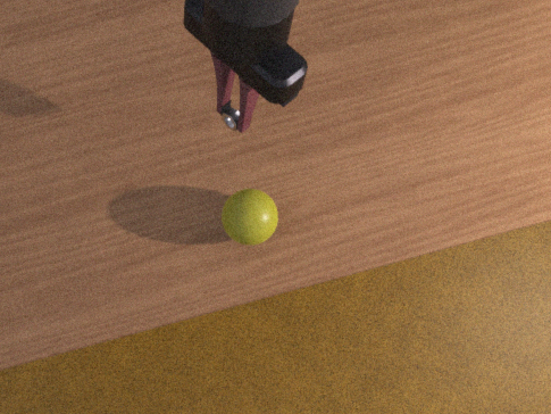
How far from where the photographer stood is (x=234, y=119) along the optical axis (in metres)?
0.83

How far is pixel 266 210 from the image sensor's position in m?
0.86

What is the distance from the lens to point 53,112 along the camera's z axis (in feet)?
3.05

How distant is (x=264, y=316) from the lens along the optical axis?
5.929ft

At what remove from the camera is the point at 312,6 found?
94.0 cm

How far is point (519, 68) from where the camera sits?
926 mm

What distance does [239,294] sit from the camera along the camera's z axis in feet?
2.95
